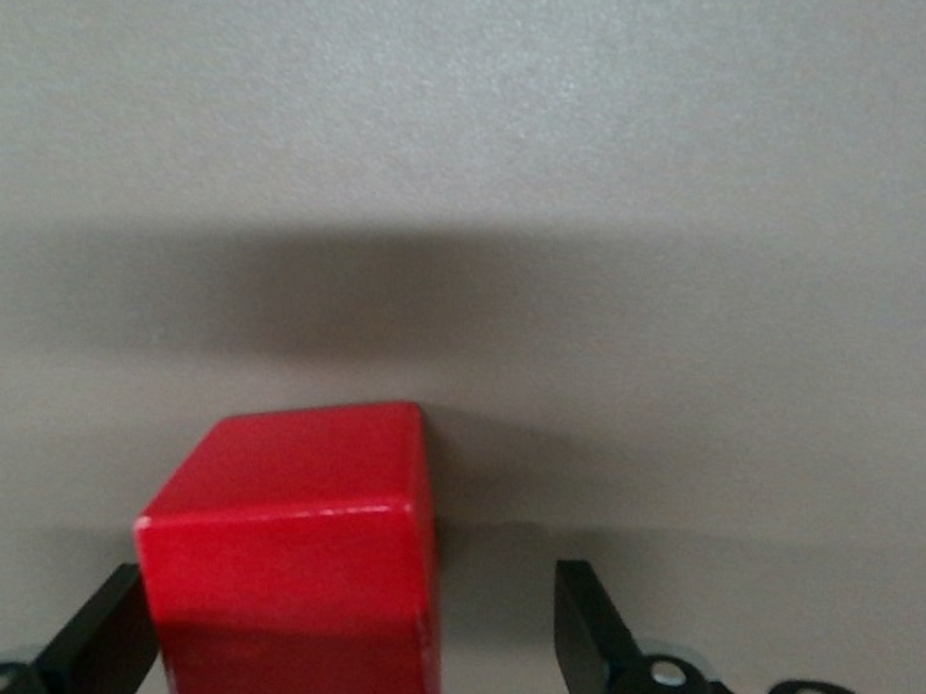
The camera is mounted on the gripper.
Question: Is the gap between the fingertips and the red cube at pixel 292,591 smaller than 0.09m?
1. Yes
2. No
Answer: 1. Yes

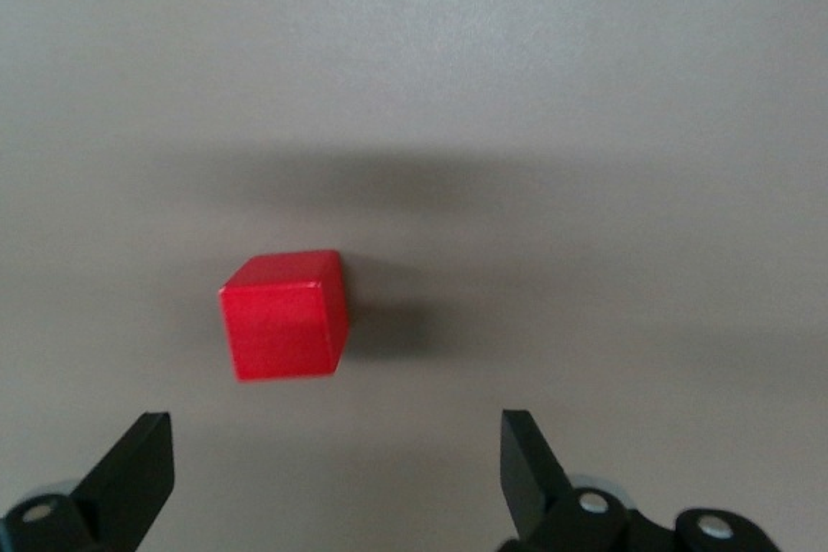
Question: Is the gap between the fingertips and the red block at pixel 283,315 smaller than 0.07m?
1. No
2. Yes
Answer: 1. No

